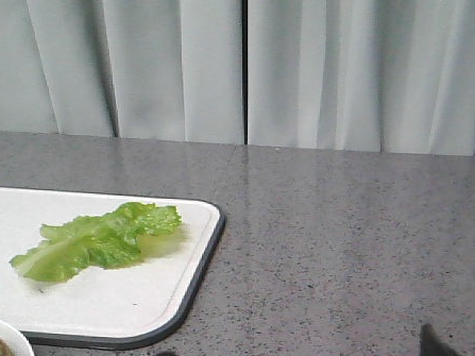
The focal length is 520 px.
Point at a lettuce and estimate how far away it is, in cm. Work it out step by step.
Position in the image: (97, 242)
Edge pixels: (13, 266), (181, 220)
Span in the image = √((181 - 13)² + (266 - 220)²) = 174 px
Real span ≈ 15.1 cm
Depth = focal length · real span / span in the image = 520 · 15.1 / 174 = 45.1 cm
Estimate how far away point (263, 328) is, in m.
0.42
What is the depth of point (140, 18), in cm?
72.2
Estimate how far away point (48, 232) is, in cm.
50.1
